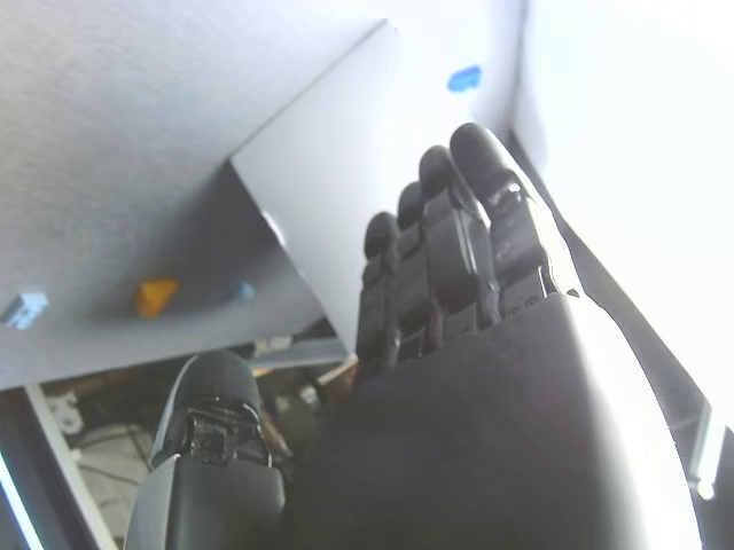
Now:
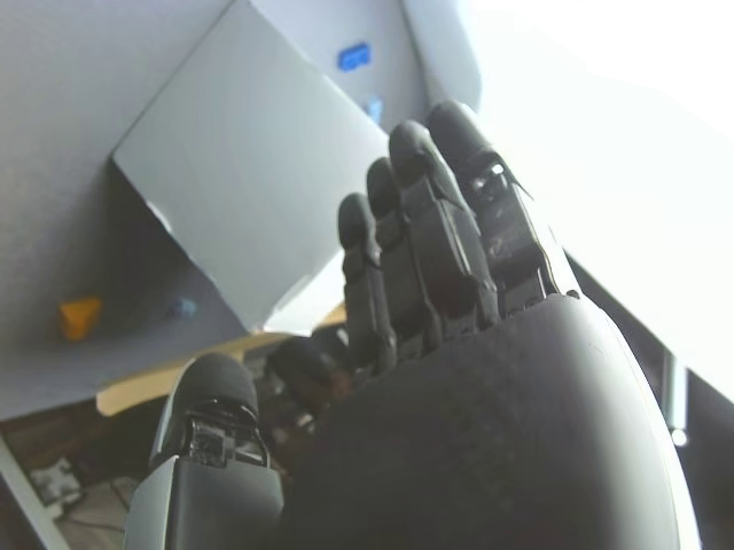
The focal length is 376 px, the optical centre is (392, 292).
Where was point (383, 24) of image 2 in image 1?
[501, 51]
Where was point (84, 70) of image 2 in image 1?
[230, 79]
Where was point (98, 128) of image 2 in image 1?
[224, 132]
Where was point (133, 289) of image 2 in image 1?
[207, 274]
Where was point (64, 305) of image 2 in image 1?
[146, 284]
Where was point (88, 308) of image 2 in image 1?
[167, 288]
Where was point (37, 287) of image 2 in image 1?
[127, 267]
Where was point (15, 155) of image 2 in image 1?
[146, 151]
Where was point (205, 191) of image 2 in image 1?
[325, 215]
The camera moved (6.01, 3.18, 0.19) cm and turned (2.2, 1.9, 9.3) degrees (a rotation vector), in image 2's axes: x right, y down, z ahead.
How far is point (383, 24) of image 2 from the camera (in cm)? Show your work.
In image 1: (501, 51)
Lens distortion: small
Without the rotation = (501, 51) rotated by (-2.2, -1.9, -9.3) degrees = (447, 60)
Disparity in x = 447 - 383 = 64 px
Pixels from centre = 447 - 392 = 55 px
Depth = (focal length · move right - pixels from centre · move ahead) / disparity = (376 · 6.01 - 55 · 0.19) / 64 = (2259.76 - 10.45) / 64 = 2249.31 / 64 = 35.1 cm
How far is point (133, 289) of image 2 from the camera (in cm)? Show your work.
In image 1: (207, 274)
Lens distortion: small
Without the rotation = (207, 274) rotated by (-2.2, -1.9, -9.3) degrees = (192, 320)
Disparity in x = 192 - 133 = 59 px
Pixels from centre = 192 - 392 = -200 px
Depth = (focal length · move right - pixels from centre · move ahead) / disparity = (376 · 6.01 - (-200) · 0.19) / 59 = (2259.76 - (-38)) / 59 = 2297.76 / 59 = 38.9 cm
